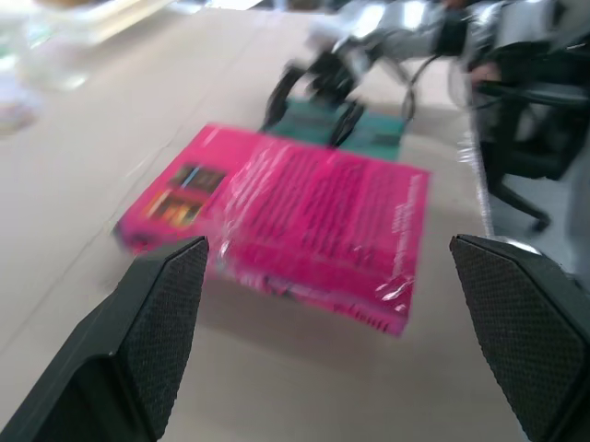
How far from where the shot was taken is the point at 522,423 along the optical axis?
0.229ft

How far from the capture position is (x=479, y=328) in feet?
0.290

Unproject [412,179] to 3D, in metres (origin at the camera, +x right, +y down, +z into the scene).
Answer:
(0.097, -0.036, 0.299)

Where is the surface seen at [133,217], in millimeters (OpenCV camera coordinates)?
(-122, -3, 274)

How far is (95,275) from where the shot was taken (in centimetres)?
28.8

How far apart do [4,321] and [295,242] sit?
0.220 metres

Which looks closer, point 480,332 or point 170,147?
point 480,332

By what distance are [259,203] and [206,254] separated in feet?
0.603

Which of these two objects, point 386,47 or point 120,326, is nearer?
point 120,326

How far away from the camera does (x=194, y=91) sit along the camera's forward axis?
0.490 m

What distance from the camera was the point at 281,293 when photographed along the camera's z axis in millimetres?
249

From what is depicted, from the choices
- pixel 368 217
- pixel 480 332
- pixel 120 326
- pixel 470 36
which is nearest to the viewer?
pixel 120 326

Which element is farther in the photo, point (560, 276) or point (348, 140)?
point (348, 140)

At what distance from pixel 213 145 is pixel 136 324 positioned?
0.286m

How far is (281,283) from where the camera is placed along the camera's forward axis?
24.4 cm

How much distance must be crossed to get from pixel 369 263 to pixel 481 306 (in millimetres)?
157

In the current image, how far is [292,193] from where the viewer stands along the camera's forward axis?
288mm

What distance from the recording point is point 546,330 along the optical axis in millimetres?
65

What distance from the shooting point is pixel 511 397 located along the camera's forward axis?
0.074 meters

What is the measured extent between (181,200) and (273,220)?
76 millimetres

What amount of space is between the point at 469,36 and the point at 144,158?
37.9cm

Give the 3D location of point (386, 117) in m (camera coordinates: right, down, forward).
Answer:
(0.110, -0.126, 0.434)

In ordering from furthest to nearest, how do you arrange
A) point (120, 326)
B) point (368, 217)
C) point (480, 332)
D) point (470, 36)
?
point (470, 36)
point (368, 217)
point (480, 332)
point (120, 326)
